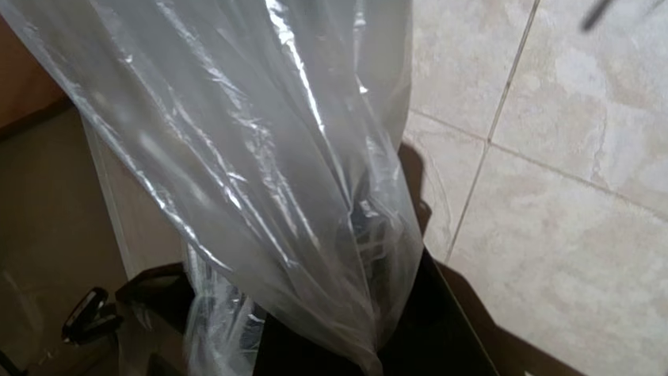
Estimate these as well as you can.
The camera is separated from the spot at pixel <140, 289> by 0.530 meters.
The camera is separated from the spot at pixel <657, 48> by 0.362 meters.
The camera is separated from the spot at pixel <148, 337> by 0.530 meters.
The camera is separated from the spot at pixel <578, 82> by 0.402 meters.
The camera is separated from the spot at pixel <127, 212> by 1.027 meters.
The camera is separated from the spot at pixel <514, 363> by 0.606 meters.
